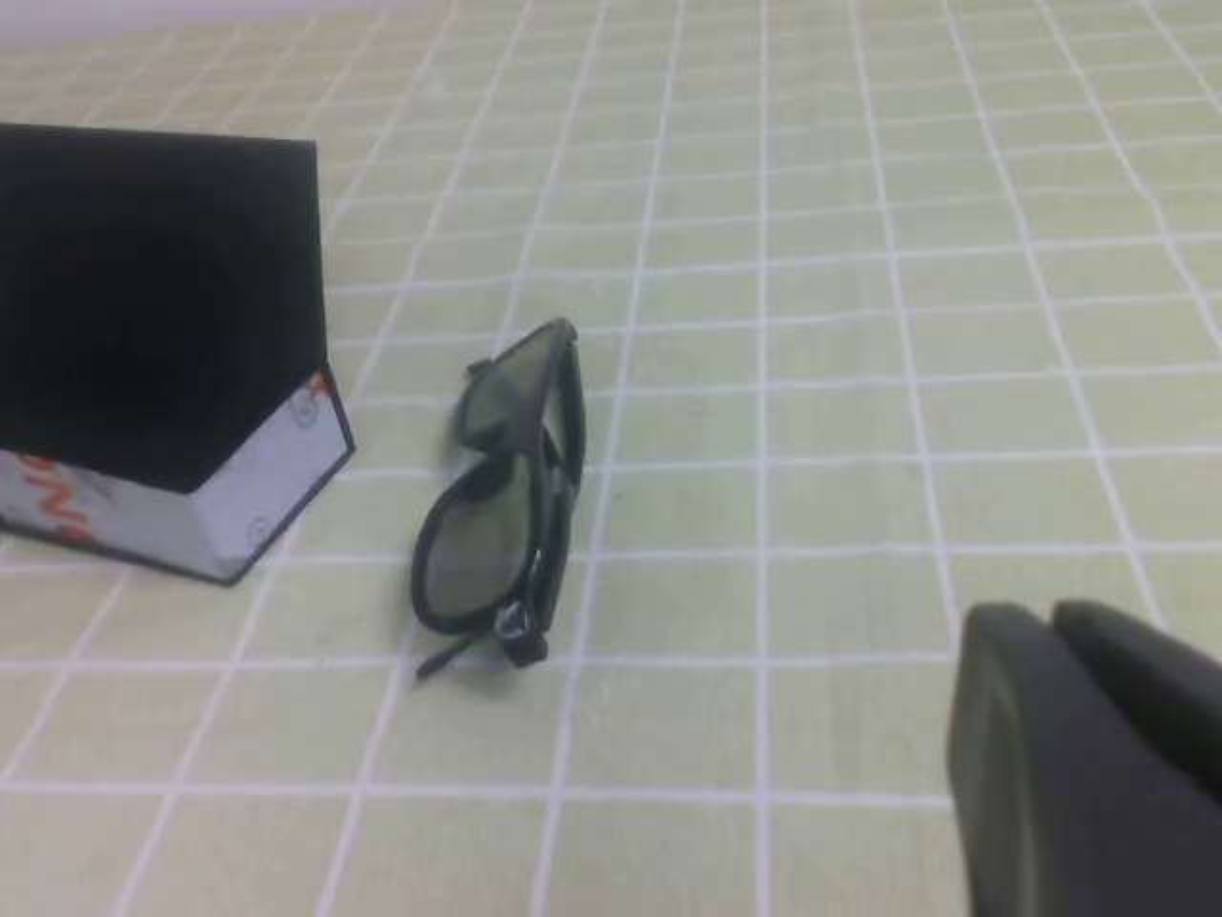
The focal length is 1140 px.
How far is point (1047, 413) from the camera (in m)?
0.353
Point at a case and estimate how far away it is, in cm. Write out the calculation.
Location: (161, 325)
Edge pixels: (177, 134), (177, 570)
Span in pixels = 570 - 134 = 436 px
Physical span ≈ 13.0 cm
Depth = focal length · physical span / span in pixels = 1140 · 13.0 / 436 = 34.0 cm
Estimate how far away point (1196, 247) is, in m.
0.410
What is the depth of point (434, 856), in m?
0.262
